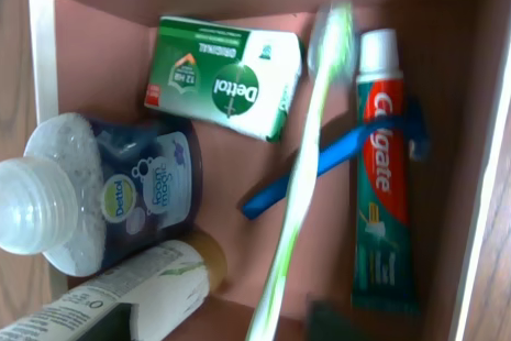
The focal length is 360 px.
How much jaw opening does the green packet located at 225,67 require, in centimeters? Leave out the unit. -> 5.1
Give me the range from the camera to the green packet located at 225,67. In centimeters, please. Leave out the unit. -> 19.1
